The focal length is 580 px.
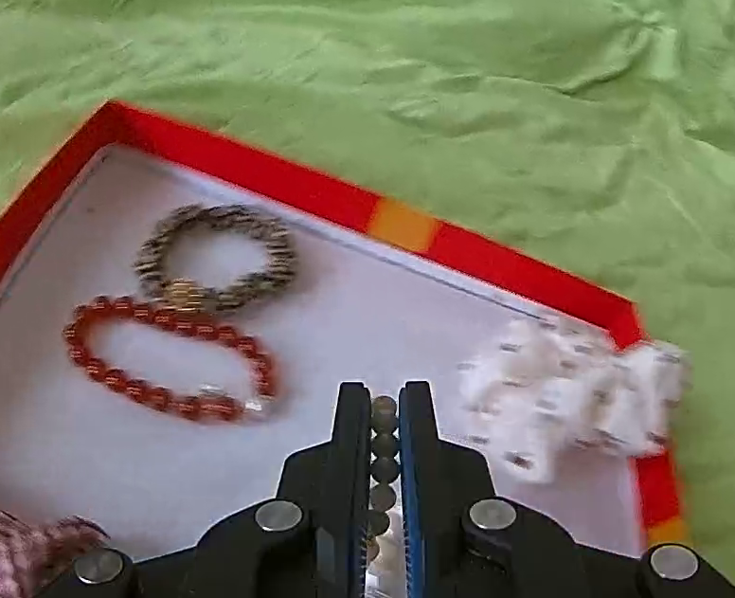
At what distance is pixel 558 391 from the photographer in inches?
7.48

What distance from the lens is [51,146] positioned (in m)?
0.226

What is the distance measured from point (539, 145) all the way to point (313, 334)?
24.3cm

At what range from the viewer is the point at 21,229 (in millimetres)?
183

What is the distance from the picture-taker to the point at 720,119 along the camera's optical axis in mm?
484

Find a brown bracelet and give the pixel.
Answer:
(216, 256)

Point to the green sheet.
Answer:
(391, 43)

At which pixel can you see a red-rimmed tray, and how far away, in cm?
(240, 171), 23.8 cm

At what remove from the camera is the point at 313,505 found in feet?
0.283

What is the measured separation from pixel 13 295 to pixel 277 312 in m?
0.099

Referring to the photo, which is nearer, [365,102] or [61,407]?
[61,407]

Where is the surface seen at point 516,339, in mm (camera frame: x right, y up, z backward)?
(58, -16, -224)

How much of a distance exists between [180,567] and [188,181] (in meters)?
0.194

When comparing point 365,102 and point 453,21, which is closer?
point 365,102

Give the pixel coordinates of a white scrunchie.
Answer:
(571, 398)

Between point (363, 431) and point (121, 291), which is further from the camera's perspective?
point (121, 291)

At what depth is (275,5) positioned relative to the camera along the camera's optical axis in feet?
1.241

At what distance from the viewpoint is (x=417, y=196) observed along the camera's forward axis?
298mm

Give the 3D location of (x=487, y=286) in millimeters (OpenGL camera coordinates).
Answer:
(55, 5, -264)

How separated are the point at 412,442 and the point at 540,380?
0.120 m

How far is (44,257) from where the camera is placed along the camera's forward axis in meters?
0.192

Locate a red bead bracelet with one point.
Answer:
(173, 360)
